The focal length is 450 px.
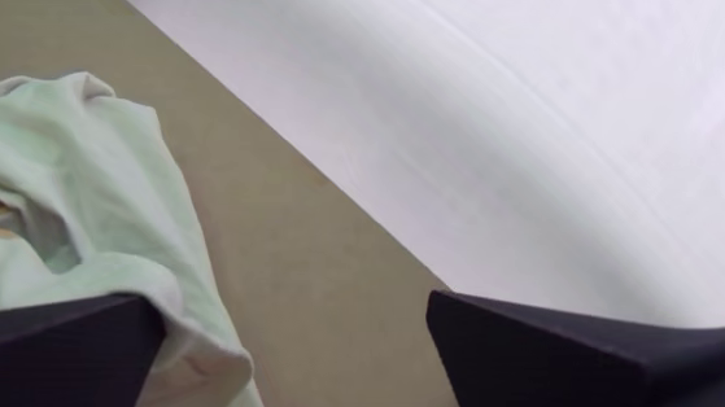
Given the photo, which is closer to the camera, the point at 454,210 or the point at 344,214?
the point at 344,214

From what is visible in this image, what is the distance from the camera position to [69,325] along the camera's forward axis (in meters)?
0.061

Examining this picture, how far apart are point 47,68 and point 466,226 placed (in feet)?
1.651

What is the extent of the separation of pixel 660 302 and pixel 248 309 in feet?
1.598

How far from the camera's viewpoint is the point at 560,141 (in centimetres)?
44.1

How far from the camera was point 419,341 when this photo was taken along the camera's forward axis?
40.1 cm

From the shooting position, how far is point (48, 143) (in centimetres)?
22.3

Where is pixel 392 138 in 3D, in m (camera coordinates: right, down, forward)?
(0.035, -0.076, 0.515)

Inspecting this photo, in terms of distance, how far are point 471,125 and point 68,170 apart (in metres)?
0.393

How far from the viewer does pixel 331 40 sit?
0.492m

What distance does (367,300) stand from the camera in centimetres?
40.1

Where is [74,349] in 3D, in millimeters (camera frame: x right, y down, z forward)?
(-49, 26, 62)

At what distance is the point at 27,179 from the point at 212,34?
1.330ft

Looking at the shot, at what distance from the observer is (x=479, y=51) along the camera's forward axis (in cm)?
43.6

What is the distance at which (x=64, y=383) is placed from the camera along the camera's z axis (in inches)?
2.29

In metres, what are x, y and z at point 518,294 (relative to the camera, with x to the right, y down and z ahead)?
(0.199, 0.115, 0.535)

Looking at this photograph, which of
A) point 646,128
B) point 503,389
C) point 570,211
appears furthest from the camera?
point 570,211

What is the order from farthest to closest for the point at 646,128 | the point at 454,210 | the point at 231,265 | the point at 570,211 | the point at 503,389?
the point at 454,210
the point at 570,211
the point at 646,128
the point at 231,265
the point at 503,389

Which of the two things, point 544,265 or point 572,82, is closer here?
point 572,82

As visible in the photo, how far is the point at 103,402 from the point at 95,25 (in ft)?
1.730

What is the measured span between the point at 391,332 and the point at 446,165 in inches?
8.16

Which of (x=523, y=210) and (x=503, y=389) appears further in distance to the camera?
(x=523, y=210)

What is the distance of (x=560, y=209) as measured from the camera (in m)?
0.472
